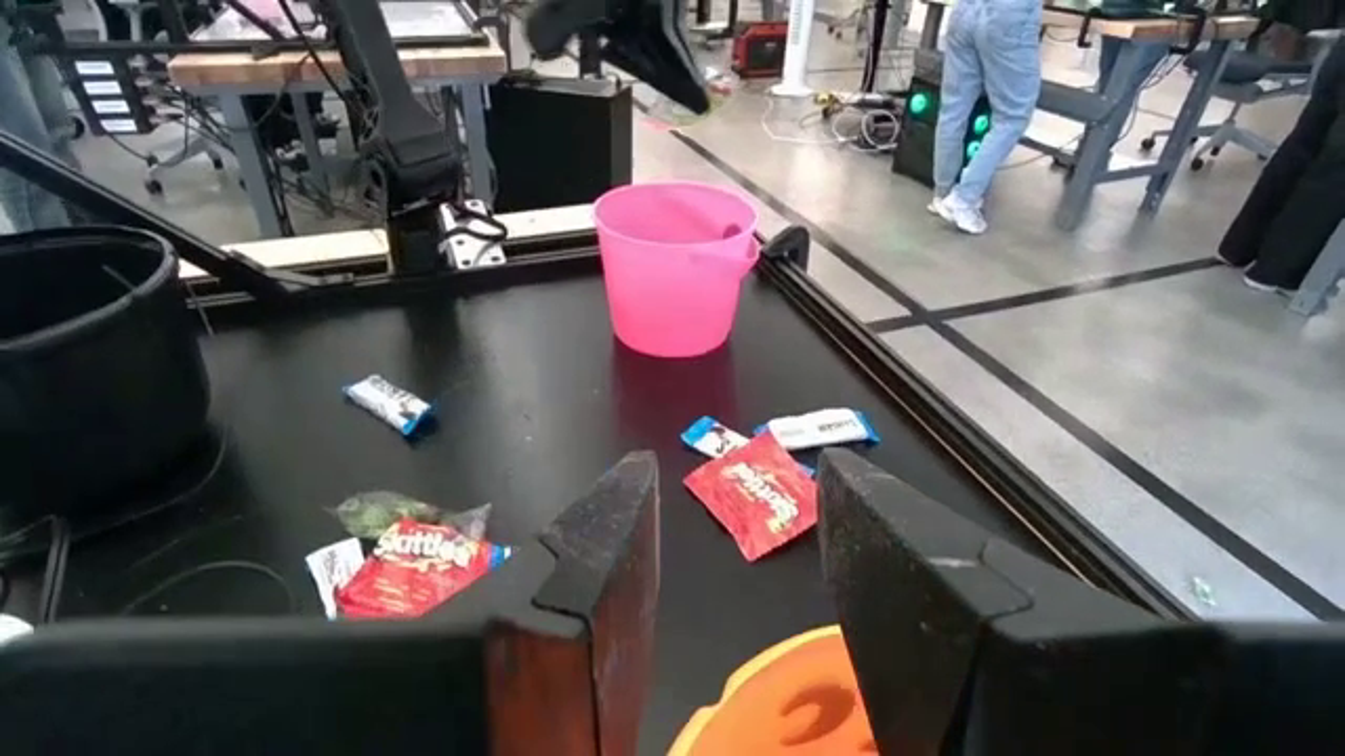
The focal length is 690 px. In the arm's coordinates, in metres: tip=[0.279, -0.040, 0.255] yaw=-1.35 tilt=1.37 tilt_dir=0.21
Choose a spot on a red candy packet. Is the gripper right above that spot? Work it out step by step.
Red candy packet: at (427, 559)
Going straight down, the gripper lands: below the image
Gap right in the image ≈ -0.145 m
Gap up in the image ≈ 0.187 m
Image right, in the arm's axes = (cos(yaw), sin(yaw)) = (cos(-1.35), sin(-1.35)) = (0.219, -0.976)
Image up, in the arm's axes = (-sin(yaw), cos(yaw)) = (0.976, 0.219)
Move = gap right · image right + gap up · image up = -0.145 · (0.219, -0.976) + 0.187 · (0.976, 0.219) = (0.151, 0.182) m
New position = tip + move = (0.279, -0.040) + (0.151, 0.182) = (0.430, 0.142) m
Length of the move = √(0.151² + 0.182²) = 0.236 m
Lined up (within 0.02 m)? 0.236 ≥ 0.02, so no
